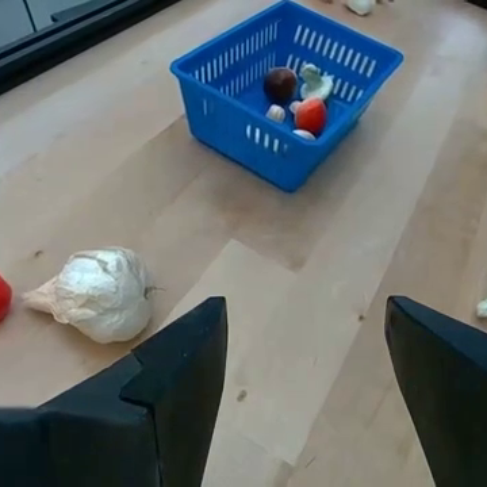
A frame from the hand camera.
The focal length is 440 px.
Estimate how much forward motion is left before the fingertips come level with the blue basket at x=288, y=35. (in mm) Tell me briefly.
314 millimeters more.
I'm aiming for the garlic bulb at x=94, y=296: left or right from here? Tell me briefly.
I'd say left.
Tell me the along-axis distance from the gripper's tips to the garlic bulb at x=94, y=296. (in mm) Tell me briefly.
It's 75 millimeters.
